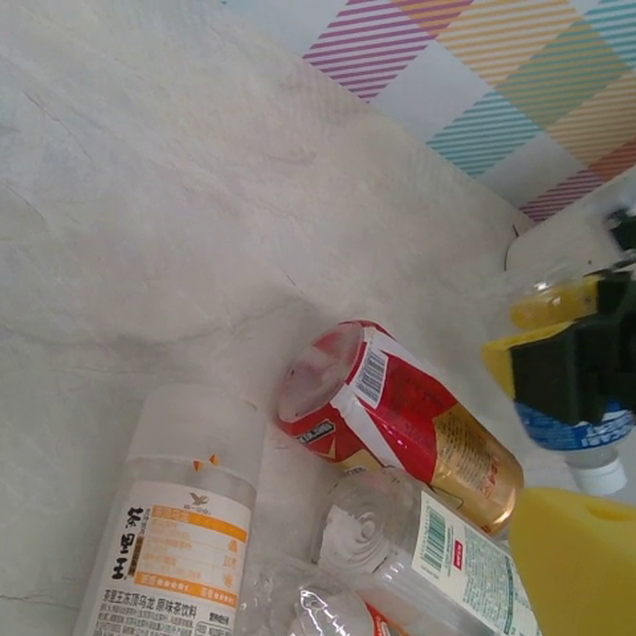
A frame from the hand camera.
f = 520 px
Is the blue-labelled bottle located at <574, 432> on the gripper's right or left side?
right
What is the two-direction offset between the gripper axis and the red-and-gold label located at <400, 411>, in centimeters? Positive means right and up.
(7.8, -8.3)
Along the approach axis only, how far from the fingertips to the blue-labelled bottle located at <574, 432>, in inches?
6.9
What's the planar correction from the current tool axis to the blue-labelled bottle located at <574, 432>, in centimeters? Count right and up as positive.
(19.3, -12.0)
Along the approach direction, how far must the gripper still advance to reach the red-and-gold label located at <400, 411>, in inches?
5.7
